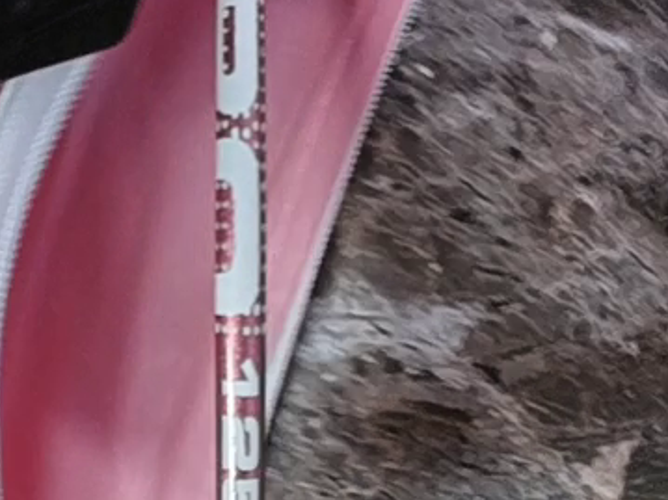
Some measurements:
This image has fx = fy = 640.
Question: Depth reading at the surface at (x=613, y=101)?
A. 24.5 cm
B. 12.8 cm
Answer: B

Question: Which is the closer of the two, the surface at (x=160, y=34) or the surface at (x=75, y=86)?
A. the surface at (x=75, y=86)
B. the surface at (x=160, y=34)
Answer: A

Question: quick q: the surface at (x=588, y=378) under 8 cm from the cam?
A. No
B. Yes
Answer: A

